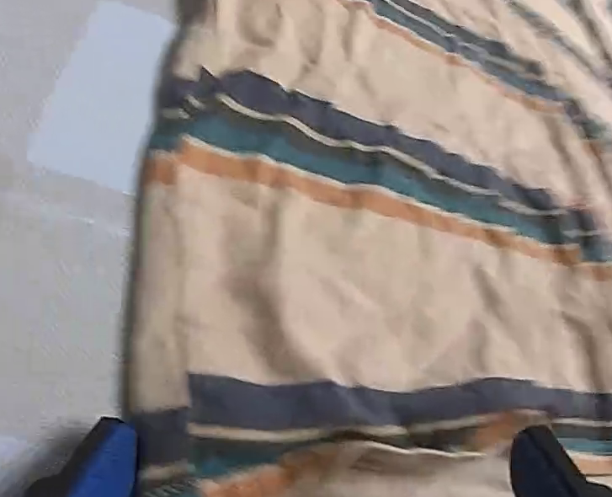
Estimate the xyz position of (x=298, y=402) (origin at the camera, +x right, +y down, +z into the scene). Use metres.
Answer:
(-0.002, 0.047, 0.153)

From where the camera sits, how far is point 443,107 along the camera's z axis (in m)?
0.26

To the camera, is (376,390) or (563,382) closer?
(376,390)

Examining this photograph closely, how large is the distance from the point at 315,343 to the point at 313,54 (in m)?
0.13

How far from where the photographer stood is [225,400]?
143 millimetres

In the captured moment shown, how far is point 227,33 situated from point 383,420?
16.1cm

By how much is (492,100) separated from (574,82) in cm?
15.5

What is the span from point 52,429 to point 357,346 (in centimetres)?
10.2

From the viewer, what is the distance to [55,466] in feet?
0.38

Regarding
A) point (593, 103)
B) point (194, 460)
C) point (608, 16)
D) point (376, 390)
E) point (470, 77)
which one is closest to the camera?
point (194, 460)

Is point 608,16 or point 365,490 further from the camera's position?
point 608,16

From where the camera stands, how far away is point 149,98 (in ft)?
0.57

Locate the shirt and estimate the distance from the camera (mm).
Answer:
[404, 227], 209 mm

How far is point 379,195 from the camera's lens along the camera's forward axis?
208 mm

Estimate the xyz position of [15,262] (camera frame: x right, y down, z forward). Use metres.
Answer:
(-0.083, 0.003, 0.130)

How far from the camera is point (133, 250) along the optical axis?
15.1 cm

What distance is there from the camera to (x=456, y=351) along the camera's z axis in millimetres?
196

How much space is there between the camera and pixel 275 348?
0.517 ft
